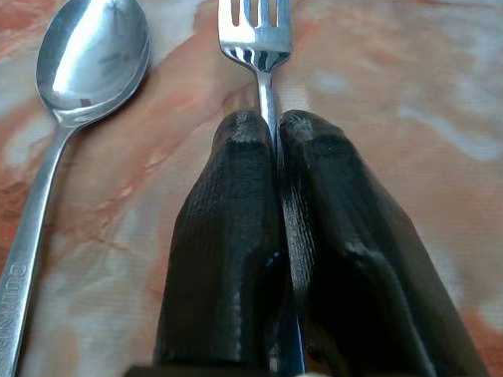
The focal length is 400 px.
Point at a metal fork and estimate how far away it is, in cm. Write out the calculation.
Location: (263, 46)
Endpoints: (219, 37), (291, 34)
Size in pixels = sqrt((291 - 219)^2 + (37 - 34)^2) = 72 px
True size ≈ 2.7 cm
Depth = focal length * true size / size in pixels = 400 * 2.7 / 72 = 15.0 cm
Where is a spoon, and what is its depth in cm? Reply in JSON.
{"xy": [93, 61], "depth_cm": 13.5}
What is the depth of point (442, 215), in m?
0.103
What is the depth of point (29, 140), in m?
0.127
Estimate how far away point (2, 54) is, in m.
0.157
